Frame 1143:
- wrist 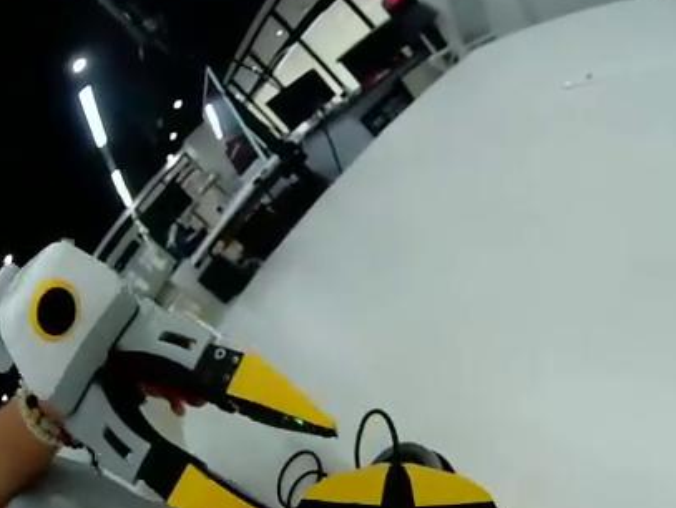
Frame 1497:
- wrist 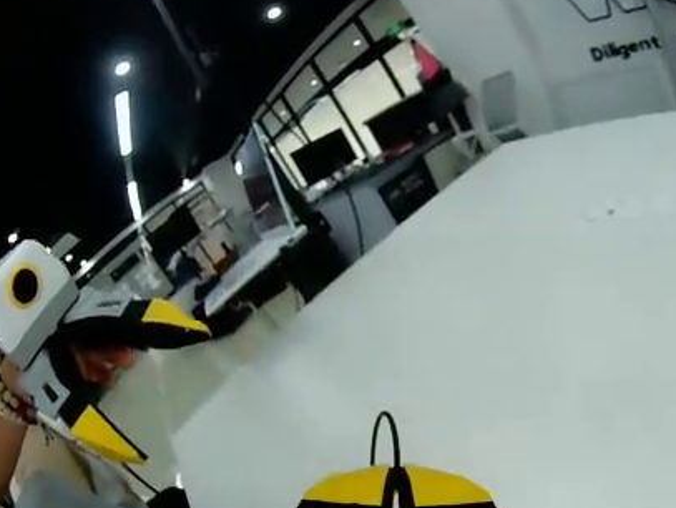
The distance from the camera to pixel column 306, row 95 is 4.4m.
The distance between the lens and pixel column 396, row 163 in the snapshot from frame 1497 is 2.2m.
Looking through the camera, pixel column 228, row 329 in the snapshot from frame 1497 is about 3.7m away.
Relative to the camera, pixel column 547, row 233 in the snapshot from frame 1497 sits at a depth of 0.4m.
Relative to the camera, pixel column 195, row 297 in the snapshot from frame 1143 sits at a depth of 3.8m.
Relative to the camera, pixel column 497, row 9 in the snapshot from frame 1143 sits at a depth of 1.5m.
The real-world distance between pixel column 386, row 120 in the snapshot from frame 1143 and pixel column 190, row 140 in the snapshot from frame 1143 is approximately 4.2m.
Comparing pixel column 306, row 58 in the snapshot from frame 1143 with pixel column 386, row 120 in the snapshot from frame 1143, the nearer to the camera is pixel column 386, row 120 in the snapshot from frame 1143.
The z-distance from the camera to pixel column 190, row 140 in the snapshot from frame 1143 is 5.2m.
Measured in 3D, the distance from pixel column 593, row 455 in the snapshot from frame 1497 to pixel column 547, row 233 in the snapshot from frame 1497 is 0.3m.
